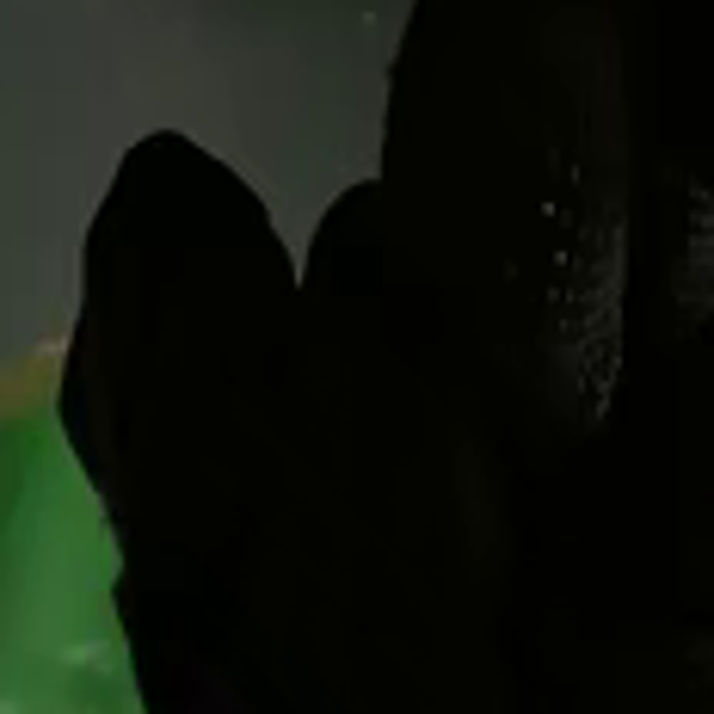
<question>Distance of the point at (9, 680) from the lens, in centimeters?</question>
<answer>125.6 centimeters</answer>
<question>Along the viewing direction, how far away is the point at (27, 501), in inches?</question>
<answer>49.8 inches</answer>
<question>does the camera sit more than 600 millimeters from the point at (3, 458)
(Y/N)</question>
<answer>Y</answer>
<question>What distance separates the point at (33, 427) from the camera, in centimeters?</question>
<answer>126.8 centimeters</answer>
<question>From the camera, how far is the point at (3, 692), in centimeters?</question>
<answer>125.5 centimeters</answer>
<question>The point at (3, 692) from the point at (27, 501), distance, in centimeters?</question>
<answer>16.9 centimeters</answer>
